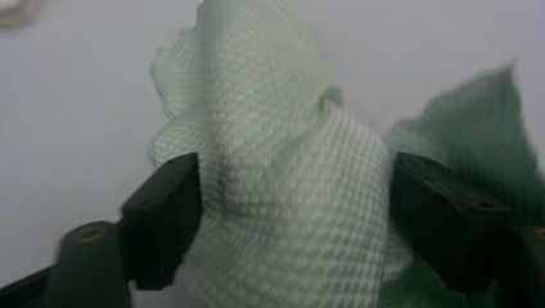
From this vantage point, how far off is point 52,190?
11.2 centimetres
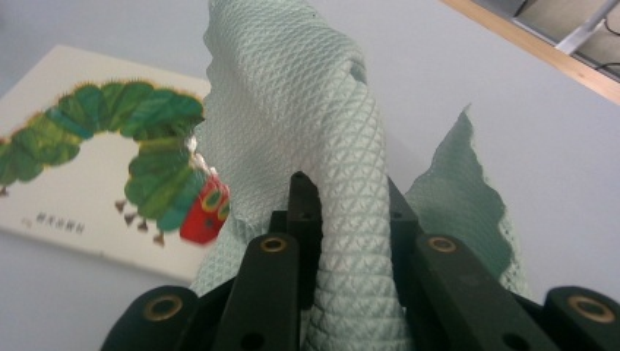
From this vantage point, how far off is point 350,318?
6.4 centimetres
